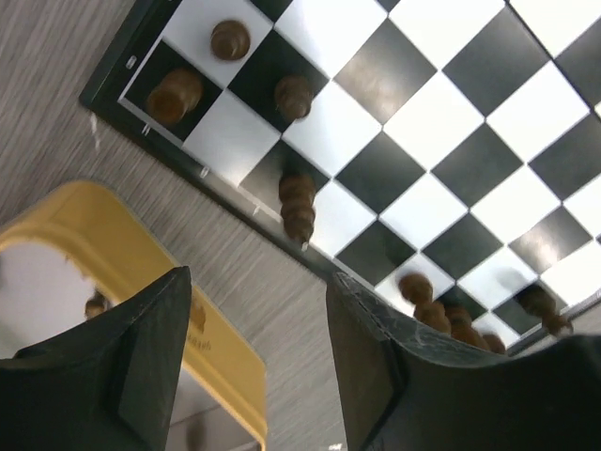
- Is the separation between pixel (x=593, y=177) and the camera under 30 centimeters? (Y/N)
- Y
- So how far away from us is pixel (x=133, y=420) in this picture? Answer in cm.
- Approximately 8.1 centimeters
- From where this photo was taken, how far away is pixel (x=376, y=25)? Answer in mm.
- Approximately 163 millimeters
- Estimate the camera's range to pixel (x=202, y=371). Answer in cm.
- Approximately 19.7 centimeters
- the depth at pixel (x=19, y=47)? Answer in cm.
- Approximately 16.8 centimeters
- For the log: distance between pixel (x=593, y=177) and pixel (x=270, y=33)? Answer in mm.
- Approximately 165 millimeters
